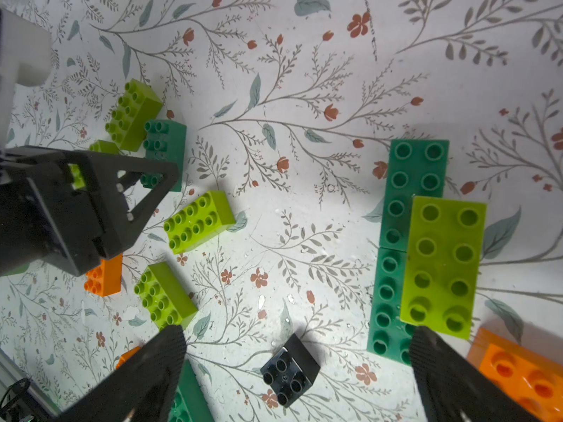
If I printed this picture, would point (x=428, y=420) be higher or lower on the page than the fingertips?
lower
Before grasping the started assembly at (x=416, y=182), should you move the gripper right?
yes
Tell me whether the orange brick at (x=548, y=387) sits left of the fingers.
no
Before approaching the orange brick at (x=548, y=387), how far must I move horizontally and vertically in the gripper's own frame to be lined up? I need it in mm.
123mm to the right, 39mm down
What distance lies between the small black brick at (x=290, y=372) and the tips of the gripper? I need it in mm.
105mm
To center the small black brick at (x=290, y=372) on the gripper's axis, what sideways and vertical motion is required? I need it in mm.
7mm to the left, 95mm down
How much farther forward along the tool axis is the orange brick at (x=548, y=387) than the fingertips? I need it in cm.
0.6cm
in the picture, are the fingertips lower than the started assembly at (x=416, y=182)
yes
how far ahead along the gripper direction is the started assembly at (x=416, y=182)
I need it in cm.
6.6cm
